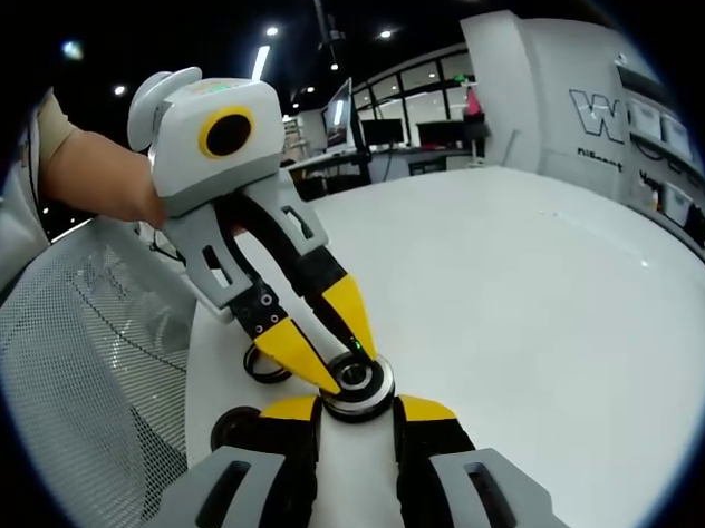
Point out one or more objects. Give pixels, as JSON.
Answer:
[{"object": "mesh chair", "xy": [87, 364]}]

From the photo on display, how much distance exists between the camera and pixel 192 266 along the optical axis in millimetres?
98

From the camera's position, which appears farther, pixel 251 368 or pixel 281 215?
pixel 251 368

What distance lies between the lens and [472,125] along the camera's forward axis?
1.763 m

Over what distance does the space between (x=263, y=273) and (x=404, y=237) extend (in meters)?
0.188

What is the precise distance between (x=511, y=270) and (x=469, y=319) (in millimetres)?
95

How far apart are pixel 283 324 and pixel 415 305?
117 millimetres

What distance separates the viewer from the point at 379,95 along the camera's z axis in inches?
132.31

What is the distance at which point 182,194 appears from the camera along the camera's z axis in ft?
0.280

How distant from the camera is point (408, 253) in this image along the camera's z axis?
0.267m

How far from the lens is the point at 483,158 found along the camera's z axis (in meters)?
1.912

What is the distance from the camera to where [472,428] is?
90 millimetres

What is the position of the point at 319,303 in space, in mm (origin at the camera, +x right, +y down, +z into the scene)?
(-18, 21, 126)

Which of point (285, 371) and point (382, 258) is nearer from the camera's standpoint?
point (285, 371)

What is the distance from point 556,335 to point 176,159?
0.829 feet

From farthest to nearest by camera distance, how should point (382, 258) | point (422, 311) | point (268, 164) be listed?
point (382, 258), point (422, 311), point (268, 164)

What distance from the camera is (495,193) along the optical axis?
18.46 inches

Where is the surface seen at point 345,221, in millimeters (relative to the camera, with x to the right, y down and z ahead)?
(-13, -75, 406)
